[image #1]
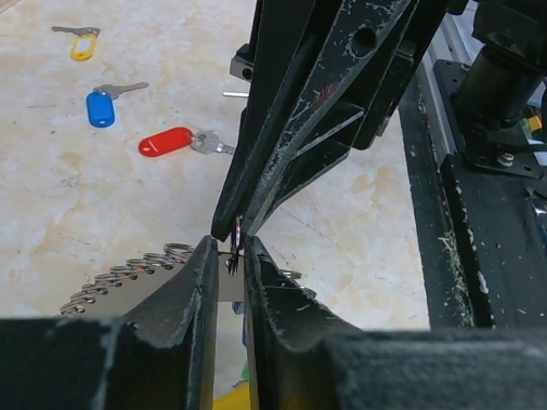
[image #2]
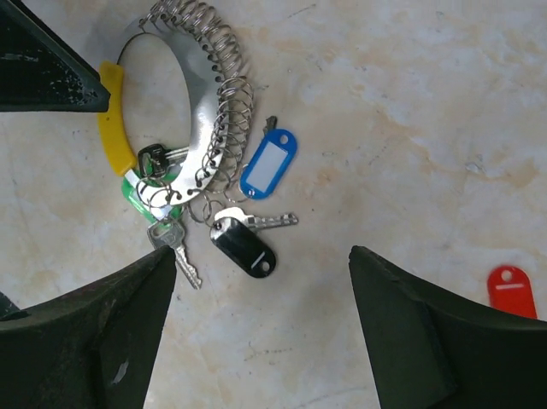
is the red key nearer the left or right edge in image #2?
Right.

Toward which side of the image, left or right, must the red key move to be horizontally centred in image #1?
Right.

